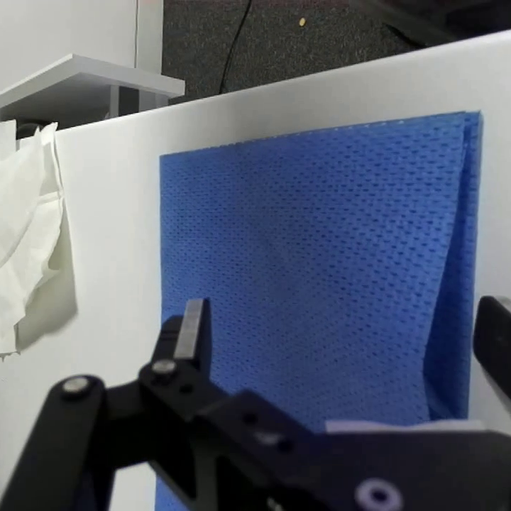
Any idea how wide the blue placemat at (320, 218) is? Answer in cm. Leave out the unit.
12.3
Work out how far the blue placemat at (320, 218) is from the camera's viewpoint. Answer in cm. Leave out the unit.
20.6
